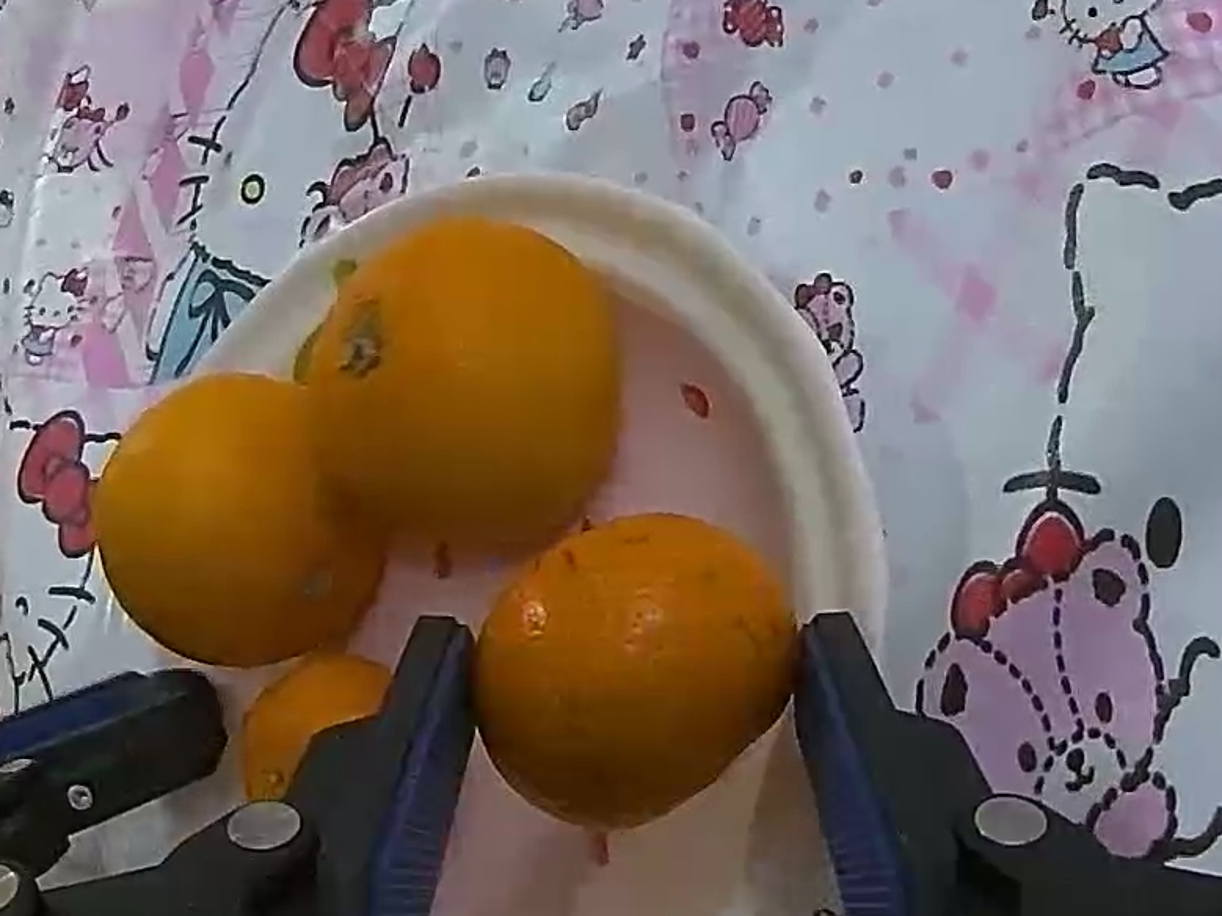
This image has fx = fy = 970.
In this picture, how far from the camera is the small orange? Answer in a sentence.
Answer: The small orange has a depth from the camera of 0.10 meters.
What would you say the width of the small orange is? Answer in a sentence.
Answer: The estimated width of the small orange is 0.04 meters.
